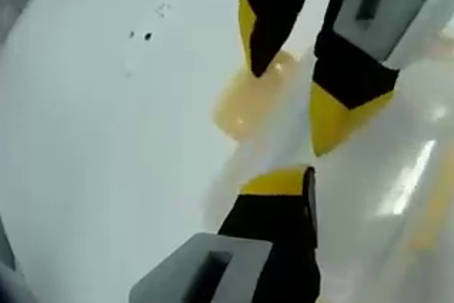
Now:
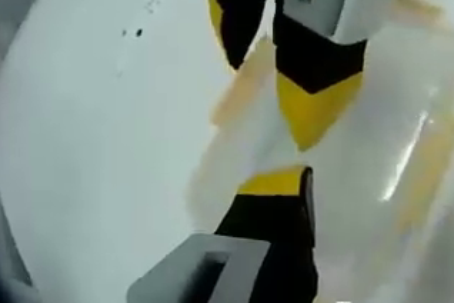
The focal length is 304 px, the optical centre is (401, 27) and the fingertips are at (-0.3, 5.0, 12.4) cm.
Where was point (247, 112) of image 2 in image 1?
[268, 121]
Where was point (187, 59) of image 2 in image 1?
[200, 67]
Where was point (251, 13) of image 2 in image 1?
[283, 23]
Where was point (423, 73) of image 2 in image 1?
[437, 96]
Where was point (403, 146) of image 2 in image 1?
[415, 164]
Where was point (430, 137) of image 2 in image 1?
[441, 160]
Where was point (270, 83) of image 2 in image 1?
[292, 95]
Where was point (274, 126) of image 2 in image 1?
[294, 135]
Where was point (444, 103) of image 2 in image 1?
out of view
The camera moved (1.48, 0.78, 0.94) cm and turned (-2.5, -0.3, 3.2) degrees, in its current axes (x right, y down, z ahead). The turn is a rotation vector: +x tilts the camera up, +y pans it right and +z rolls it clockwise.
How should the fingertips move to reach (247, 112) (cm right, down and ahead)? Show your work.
Same point in image 1: (268, 121)
Lens distortion: too large to triangulate
Depth ~ 21.4 cm
Right of the camera ~ -12.3 cm
Down from the camera ~ 6.8 cm
From the fingertips = (right, down, depth) - fingertips = (-12.3, 6.8, 21.4) - (-0.3, 5.0, 12.4) = (-12.0, 1.8, 9.0) cm
Would the fingertips close on that exact spot? no
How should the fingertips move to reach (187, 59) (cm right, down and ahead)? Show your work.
Same point in image 1: (200, 67)
Lens distortion: too large to triangulate
Depth ~ 23.9 cm
Right of the camera ~ -20.7 cm
Down from the camera ~ 3.1 cm
From the fingertips = (right, down, depth) - fingertips = (-20.7, 3.1, 23.9) - (-0.3, 5.0, 12.4) = (-20.4, -1.9, 11.5) cm
Would the fingertips close on that exact spot? no
